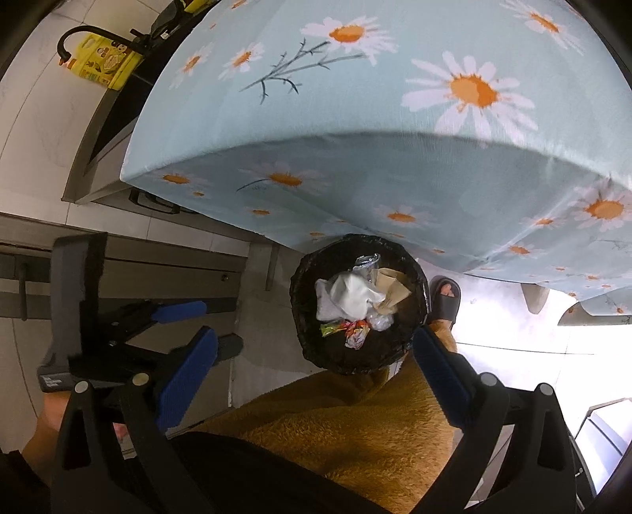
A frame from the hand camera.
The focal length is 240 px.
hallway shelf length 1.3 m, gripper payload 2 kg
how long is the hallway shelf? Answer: 1.3 m
Any idea how far the wrapper at (x=345, y=325) is from the napkin at (x=348, y=297)? Give it in centimeters. Answer: 6.1 centimetres
I want to know how far the wrapper at (x=345, y=325) is from the camera. Give it in centimeters. Answer: 47.6 centimetres
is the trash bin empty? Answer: No, there's crumpled trash in it.
Please tell me the depth of the napkin at (x=348, y=297) as seen from the camera. Give it in centimeters. Answer: 46.9 centimetres
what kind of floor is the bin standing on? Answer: It's on a light tiled floor.
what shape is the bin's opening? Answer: Roughly round
When you look at this photo, can you tell me which of the two, the light blue daisy cloth at (x=356, y=138) or pixel (x=260, y=343), is positioned farther away from the camera that took it? Answer: Pixel (x=260, y=343)
